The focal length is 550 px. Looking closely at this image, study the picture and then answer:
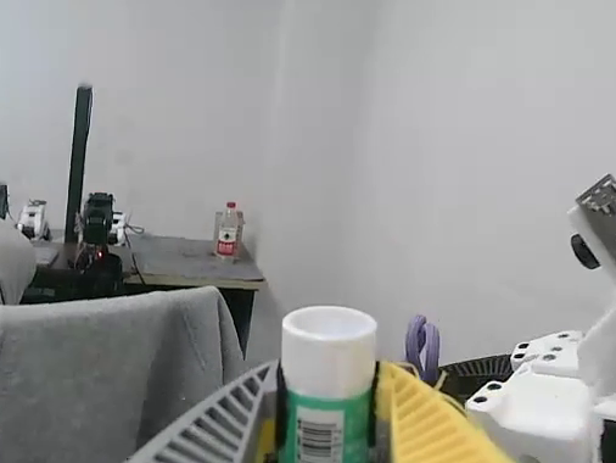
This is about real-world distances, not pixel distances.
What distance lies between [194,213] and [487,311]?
1.585 meters

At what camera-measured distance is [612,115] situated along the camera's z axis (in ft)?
3.065

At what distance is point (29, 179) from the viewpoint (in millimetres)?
2444

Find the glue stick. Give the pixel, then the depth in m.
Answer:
(329,352), 0.114 m

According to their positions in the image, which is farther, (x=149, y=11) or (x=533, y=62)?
(x=149, y=11)

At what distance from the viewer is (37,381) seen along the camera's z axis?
59.8 cm

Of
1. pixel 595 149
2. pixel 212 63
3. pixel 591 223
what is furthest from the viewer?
pixel 212 63

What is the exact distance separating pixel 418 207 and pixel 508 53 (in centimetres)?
47.2

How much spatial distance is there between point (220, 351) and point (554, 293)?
65.6 cm

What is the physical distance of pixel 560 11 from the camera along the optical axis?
1057 millimetres

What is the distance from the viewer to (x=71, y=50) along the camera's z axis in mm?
2352

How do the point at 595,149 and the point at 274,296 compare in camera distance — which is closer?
the point at 595,149

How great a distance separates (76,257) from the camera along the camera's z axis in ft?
5.047

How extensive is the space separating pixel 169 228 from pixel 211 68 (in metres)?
0.724

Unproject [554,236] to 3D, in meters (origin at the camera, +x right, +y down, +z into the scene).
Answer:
(0.470, 0.010, 1.044)

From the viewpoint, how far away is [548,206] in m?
1.062

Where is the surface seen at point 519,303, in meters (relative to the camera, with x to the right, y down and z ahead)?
(0.432, 0.148, 1.124)

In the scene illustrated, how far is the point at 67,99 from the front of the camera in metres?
2.390
